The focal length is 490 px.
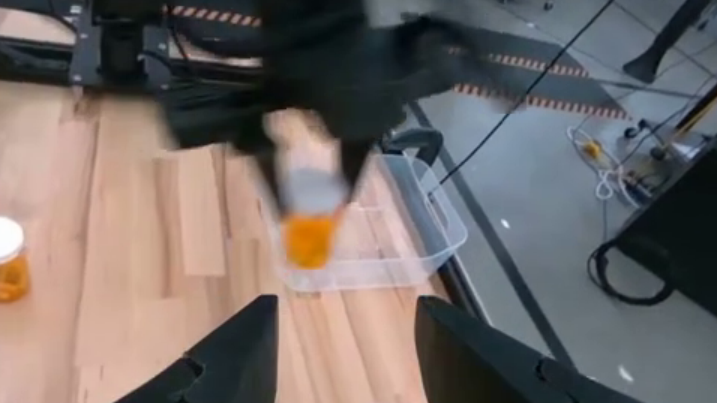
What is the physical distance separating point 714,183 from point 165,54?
2120 millimetres

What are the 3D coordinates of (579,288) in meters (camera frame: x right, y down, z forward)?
(0.885, 0.354, 2.037)

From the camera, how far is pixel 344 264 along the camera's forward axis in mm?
495

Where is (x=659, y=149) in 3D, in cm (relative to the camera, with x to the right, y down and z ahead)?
(160.5, -27.6, 279.8)

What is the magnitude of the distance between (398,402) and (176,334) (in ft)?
0.705

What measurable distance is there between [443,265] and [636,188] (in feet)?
8.054

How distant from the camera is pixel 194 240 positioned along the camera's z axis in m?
0.501

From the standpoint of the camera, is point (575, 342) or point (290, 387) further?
point (575, 342)

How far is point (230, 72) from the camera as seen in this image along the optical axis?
71.8 cm

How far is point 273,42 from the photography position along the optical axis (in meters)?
0.258

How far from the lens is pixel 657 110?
3647 millimetres

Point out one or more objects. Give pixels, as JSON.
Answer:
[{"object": "clear bin", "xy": [408, 226]}]

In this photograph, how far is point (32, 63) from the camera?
0.577m

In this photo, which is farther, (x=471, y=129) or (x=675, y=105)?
(x=675, y=105)

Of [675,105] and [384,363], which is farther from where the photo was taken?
[675,105]

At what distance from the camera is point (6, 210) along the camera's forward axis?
1.465 feet

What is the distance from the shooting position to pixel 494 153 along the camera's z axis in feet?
8.409

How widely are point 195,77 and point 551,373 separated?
703 mm
